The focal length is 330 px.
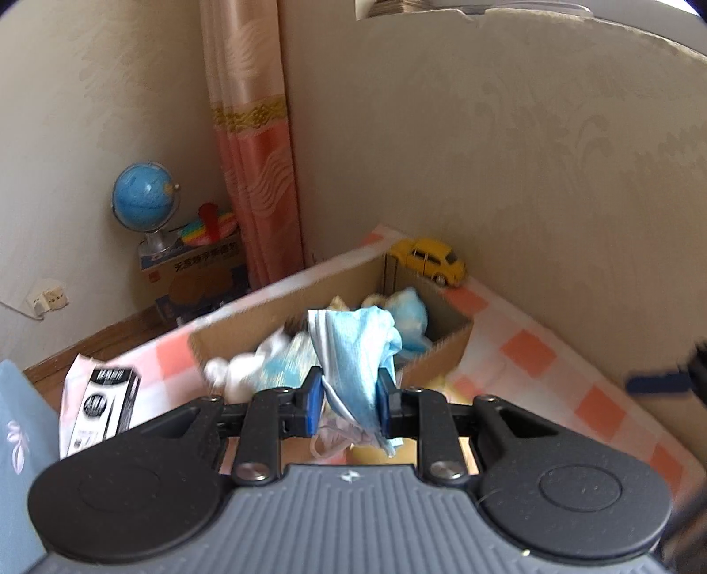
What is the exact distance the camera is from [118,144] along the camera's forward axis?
0.76 meters

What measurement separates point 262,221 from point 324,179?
198 mm

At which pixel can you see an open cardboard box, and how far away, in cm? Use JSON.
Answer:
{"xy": [438, 358], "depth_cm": 26.6}

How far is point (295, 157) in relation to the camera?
2.472 feet

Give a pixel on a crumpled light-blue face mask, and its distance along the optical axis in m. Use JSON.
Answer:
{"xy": [358, 353], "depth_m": 0.142}

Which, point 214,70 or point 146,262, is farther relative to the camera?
point 146,262

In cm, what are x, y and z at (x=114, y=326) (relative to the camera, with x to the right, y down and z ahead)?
(-89.3, 11.2, 101.9)

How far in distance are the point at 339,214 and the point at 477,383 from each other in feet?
1.62

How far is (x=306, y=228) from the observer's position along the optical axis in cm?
86.1

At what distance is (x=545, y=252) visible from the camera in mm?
326

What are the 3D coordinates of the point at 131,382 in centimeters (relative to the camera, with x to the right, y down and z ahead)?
(-23.5, 9.2, 29.2)

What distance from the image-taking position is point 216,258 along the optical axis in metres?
0.92

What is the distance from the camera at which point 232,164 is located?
29.49 inches

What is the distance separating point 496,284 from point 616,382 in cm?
20.7

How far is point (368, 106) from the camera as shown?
473mm

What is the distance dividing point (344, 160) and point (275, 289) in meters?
0.32

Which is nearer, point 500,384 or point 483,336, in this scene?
point 500,384

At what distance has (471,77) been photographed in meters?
0.30

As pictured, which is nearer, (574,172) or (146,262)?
(574,172)
